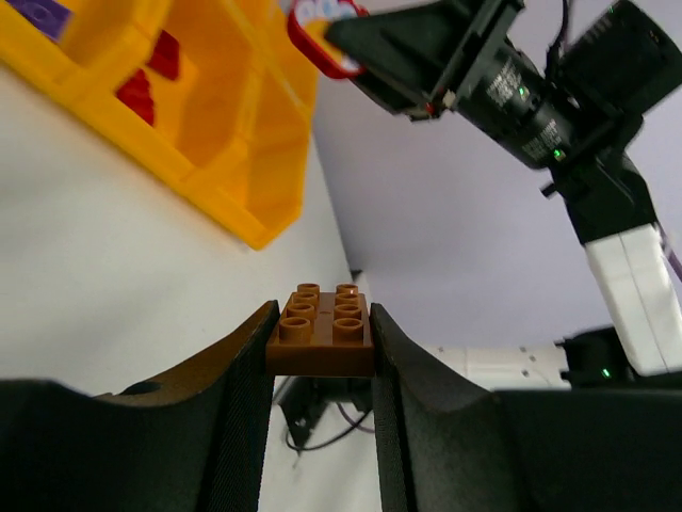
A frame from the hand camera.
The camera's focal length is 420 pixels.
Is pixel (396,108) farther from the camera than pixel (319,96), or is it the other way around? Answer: pixel (319,96)
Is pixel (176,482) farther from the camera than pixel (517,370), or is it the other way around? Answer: pixel (517,370)
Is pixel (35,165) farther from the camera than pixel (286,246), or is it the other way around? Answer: pixel (286,246)
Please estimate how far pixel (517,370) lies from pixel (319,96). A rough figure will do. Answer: about 54 cm
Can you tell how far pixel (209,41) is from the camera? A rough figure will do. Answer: about 43 cm
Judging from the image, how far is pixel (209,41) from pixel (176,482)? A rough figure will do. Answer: about 46 cm
